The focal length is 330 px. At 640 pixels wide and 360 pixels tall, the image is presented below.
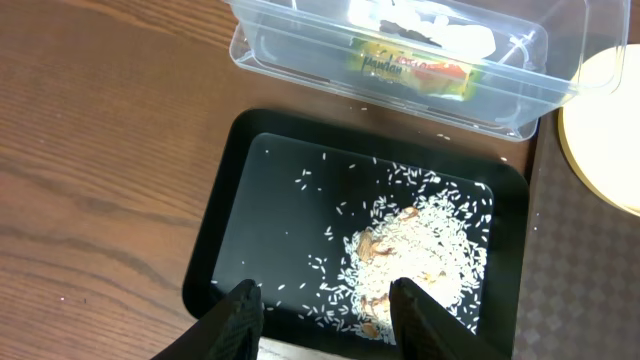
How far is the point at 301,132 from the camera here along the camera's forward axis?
32.2cm

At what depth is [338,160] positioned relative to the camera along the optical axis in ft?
1.065

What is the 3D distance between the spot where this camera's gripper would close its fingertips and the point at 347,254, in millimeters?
215

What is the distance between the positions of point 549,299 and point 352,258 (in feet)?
0.617

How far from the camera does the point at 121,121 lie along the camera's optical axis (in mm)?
333

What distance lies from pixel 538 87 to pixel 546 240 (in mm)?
155

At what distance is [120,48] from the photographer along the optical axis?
350mm

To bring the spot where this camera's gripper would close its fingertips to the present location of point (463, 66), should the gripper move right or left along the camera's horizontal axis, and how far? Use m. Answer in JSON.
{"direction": "right", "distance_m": 0.110}

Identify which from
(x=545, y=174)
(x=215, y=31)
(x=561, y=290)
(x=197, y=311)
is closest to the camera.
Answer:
(x=197, y=311)

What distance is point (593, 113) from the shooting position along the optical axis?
33.5cm

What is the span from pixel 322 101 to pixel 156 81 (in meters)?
0.178

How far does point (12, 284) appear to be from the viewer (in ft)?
0.977

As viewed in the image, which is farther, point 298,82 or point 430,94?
point 298,82

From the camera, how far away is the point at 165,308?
0.971ft

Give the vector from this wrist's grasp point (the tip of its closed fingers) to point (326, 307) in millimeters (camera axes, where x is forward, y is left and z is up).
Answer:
(201, -5, -82)

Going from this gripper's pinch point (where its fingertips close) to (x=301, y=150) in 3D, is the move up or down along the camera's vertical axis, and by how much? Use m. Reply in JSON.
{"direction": "up", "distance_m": 0.064}

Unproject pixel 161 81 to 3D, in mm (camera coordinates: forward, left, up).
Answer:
(343, 171, 105)

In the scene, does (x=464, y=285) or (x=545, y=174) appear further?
(x=545, y=174)

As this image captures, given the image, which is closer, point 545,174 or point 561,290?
point 561,290

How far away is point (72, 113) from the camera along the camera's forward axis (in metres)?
0.334

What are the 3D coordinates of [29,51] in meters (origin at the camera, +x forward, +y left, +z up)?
(0.347, 0.316, 0.139)

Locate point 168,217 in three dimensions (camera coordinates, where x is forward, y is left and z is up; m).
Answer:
(0.313, 0.149, -0.036)

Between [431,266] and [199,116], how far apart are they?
274mm

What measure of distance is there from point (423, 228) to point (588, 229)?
0.163m

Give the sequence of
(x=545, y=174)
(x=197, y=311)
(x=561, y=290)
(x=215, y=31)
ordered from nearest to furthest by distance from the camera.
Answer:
(x=197, y=311)
(x=561, y=290)
(x=545, y=174)
(x=215, y=31)

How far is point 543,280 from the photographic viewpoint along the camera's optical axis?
0.996 ft

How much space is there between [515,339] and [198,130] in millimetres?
363
